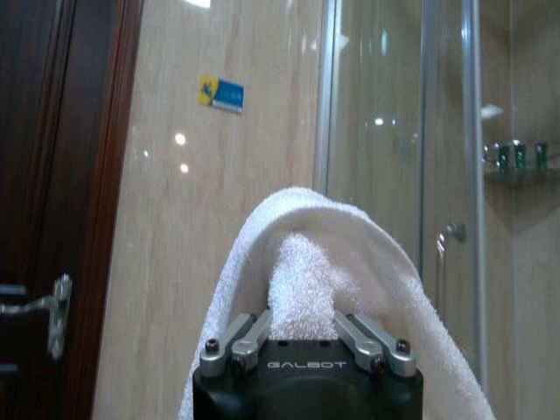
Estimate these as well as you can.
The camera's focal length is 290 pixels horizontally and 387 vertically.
From where the picture was taken, the point at (83, 248) is about 639 mm away.
The picture puts the point at (517, 232) at a depth of 1083 mm.
The point at (179, 353) has a depth from the camera of 691 mm.
Of the point at (242, 123) and the point at (336, 319), the camera is closer to the point at (336, 319).
Between the point at (283, 80) and the point at (129, 36), the one that lies farther from the camera is the point at (283, 80).
In the real scene, the point at (179, 353) and the point at (517, 232) are separated by 1228 mm, point to point.
